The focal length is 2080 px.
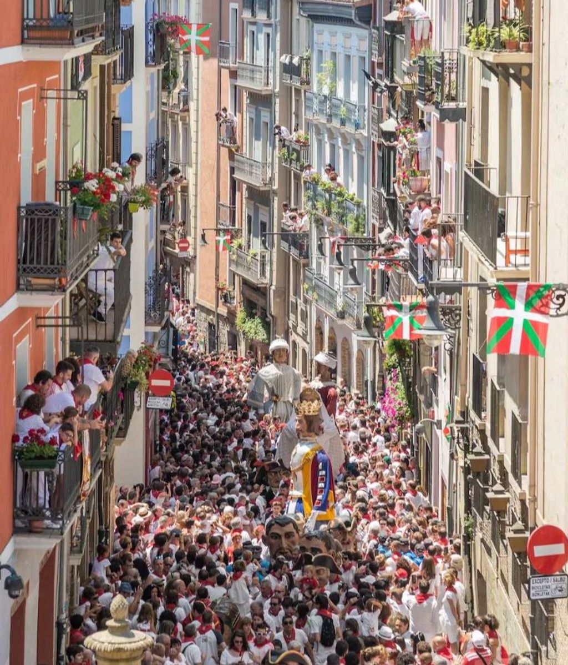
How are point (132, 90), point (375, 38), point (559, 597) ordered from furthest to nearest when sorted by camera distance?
point (375, 38)
point (132, 90)
point (559, 597)

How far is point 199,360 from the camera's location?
63.8 meters

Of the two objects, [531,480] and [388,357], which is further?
[388,357]

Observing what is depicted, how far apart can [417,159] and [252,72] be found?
107 feet

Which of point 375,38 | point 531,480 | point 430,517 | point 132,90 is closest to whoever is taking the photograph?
point 531,480

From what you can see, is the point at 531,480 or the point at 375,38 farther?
the point at 375,38

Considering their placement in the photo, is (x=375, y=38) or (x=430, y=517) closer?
(x=430, y=517)

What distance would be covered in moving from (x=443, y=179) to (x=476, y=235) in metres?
13.8

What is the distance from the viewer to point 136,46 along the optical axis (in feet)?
147

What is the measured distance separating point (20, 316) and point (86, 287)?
6331 mm

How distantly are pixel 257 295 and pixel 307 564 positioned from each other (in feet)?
158

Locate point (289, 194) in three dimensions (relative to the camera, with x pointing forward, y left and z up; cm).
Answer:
(7406, -21, 491)

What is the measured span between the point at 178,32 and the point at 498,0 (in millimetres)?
23738

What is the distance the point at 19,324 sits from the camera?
2334 centimetres

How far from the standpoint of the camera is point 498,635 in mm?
28656

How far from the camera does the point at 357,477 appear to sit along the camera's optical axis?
40562 mm

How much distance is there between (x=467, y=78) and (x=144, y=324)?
13.0 m

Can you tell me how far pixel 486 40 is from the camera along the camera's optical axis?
27.1m

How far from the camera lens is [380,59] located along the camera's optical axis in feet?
191

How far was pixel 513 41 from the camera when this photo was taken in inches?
1036

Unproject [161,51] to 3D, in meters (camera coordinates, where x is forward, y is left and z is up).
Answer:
(48.50, 2.85, 6.54)

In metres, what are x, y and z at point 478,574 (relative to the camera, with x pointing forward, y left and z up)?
(32.84, -3.07, -3.82)

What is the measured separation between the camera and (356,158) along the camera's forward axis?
62.9 m
